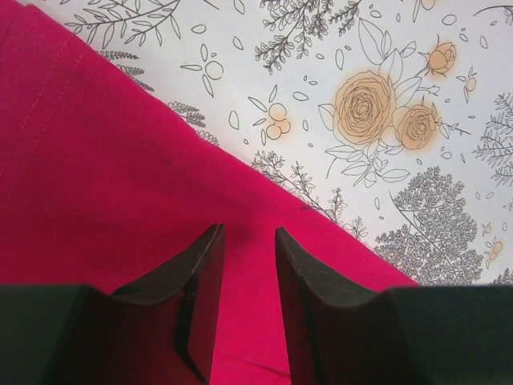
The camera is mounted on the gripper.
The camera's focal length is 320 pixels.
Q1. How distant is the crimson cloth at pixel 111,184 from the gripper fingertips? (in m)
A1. 0.065 m

